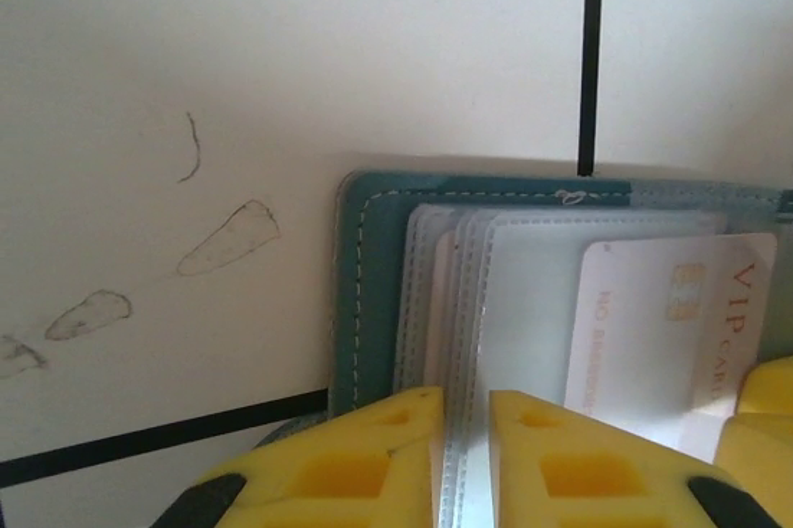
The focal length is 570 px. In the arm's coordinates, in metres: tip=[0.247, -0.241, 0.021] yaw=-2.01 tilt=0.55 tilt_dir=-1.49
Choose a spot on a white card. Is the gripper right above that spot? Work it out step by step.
White card: pixel (669, 321)
Where the gripper would land: (466, 416)
Offset right in the image: about 0.043 m
Offset up in the image: about 0.009 m
Image right, in the arm's axes = (cos(yaw), sin(yaw)) = (cos(-2.01), sin(-2.01)) = (-0.425, -0.905)
Image up, in the arm's axes = (-sin(yaw), cos(yaw)) = (0.905, -0.425)
Move = offset right * image right + offset up * image up = 0.043 * (-0.425, -0.905) + 0.009 * (0.905, -0.425) = (-0.010, -0.043) m
New position = tip + move = (0.247, -0.241) + (-0.010, -0.043) = (0.237, -0.284) m
Distance to move = sqrt((-0.010)^2 + (-0.043)^2) = 0.044 m
Lined up (within 0.02 m)? 0.044 >= 0.02, so no
